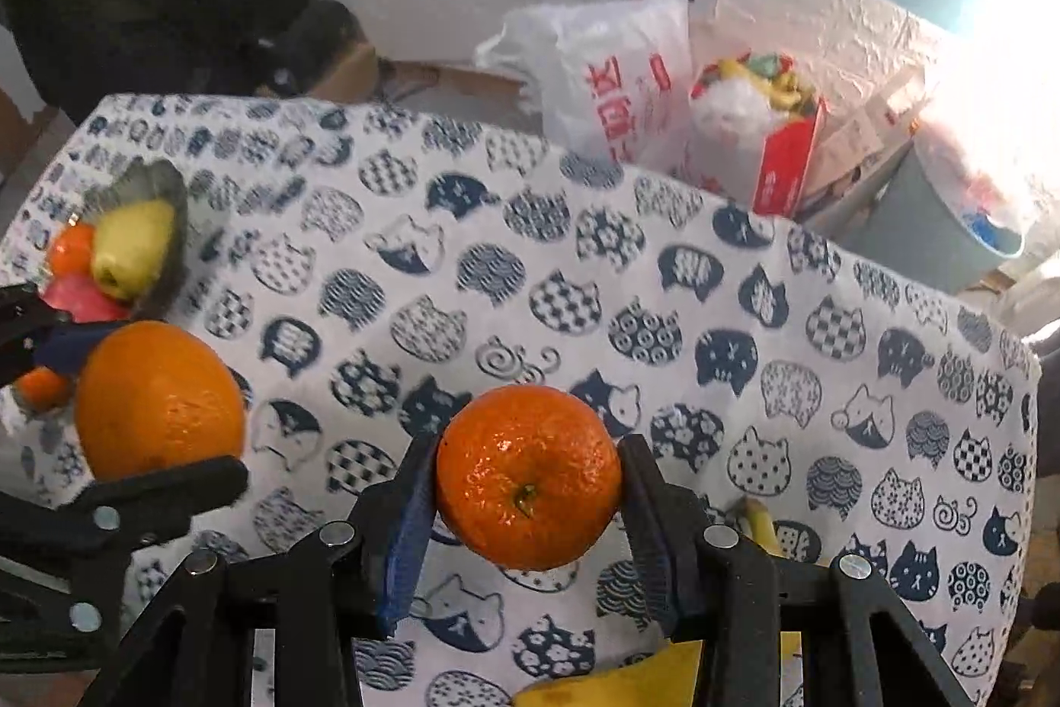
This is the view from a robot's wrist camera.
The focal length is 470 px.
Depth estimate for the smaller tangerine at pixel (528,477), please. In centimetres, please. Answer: 9cm
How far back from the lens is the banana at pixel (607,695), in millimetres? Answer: 151mm
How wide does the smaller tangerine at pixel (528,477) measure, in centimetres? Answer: 4cm
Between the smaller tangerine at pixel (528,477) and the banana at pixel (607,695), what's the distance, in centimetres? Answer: 14cm
